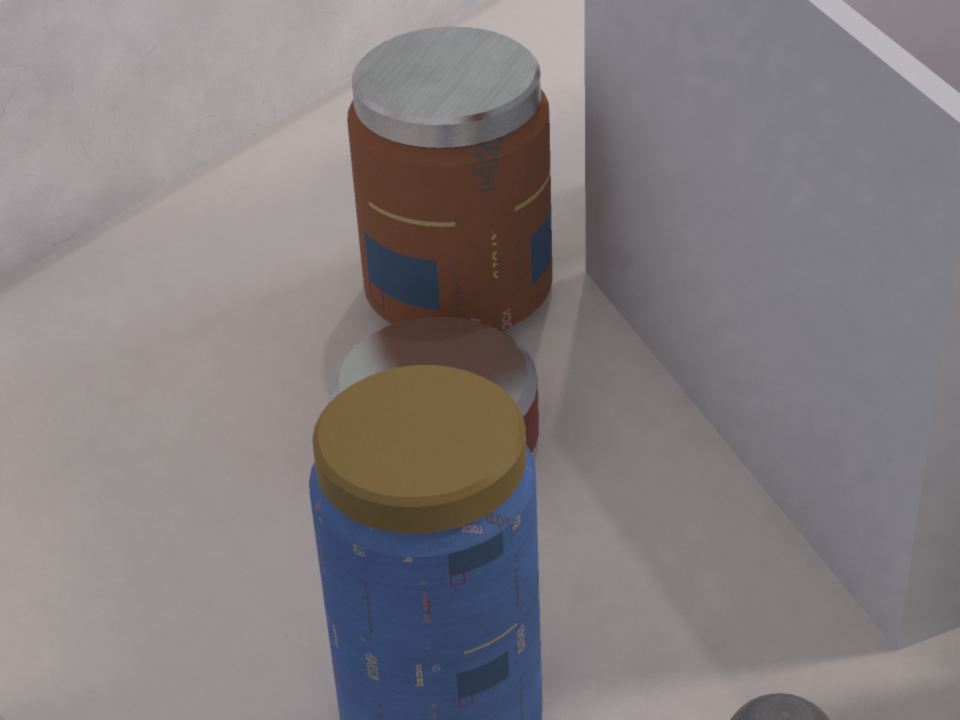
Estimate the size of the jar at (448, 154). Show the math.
True span ≈ 12.6 cm
Endpoints: (446, 27), (452, 316)
Apparent span = √((452 − 446)² + (316 − 27)²) = 289 px
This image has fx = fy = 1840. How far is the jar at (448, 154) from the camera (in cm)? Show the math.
Distance = focal length × true span ÷ apparent span = 1840 × 12.6 ÷ 289 = 80.2 cm
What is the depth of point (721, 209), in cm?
70.3
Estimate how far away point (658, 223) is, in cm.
76.3
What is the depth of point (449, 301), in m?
0.801
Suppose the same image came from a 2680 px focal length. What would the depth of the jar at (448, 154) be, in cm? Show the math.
Distance = focal length × true span ÷ apparent span = 2680 × 12.6 ÷ 289 = 116.8 cm
